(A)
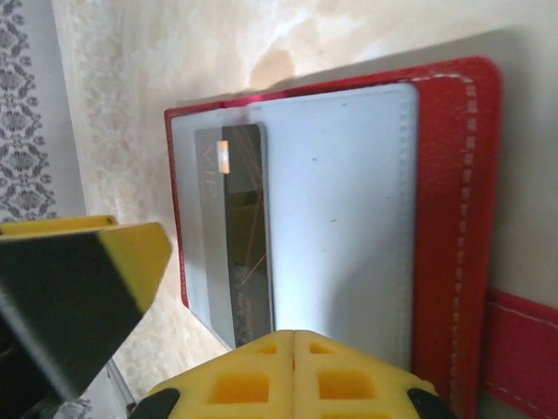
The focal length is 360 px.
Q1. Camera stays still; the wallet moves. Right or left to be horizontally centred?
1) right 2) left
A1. 2)

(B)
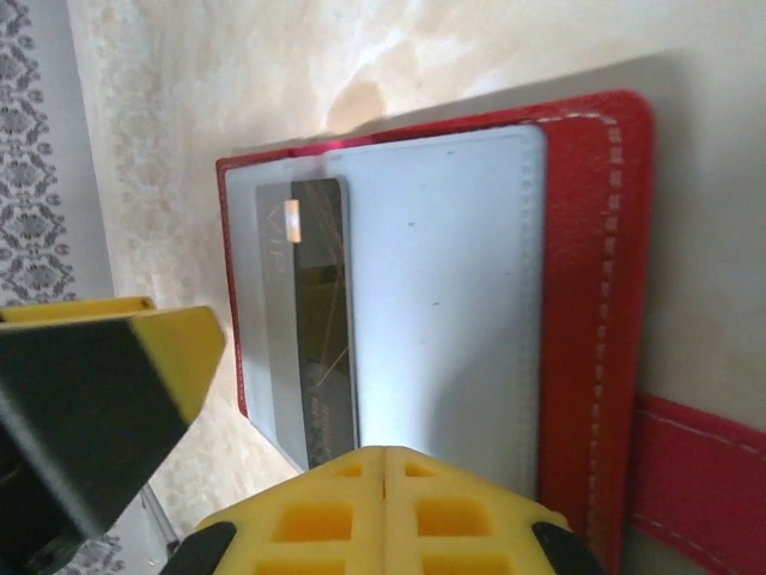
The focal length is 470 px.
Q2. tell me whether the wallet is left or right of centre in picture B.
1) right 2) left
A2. 1)

